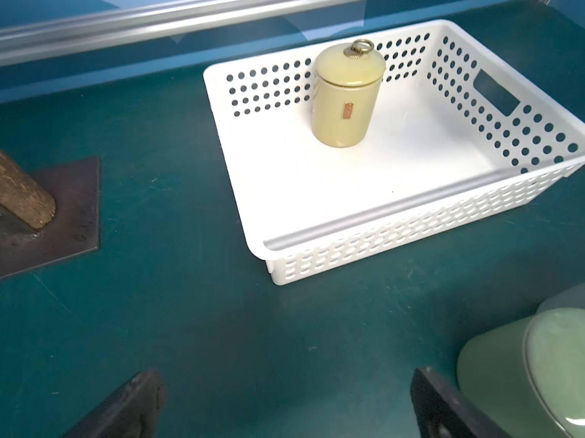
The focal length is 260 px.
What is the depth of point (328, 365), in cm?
22.4
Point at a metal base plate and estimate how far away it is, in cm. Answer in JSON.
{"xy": [3, 253], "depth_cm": 27.3}
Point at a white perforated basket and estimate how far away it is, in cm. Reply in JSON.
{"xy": [448, 162], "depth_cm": 32.6}
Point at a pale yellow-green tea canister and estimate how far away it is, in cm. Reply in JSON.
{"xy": [351, 66], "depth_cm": 27.9}
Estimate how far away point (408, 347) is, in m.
0.23
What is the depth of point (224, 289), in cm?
25.5
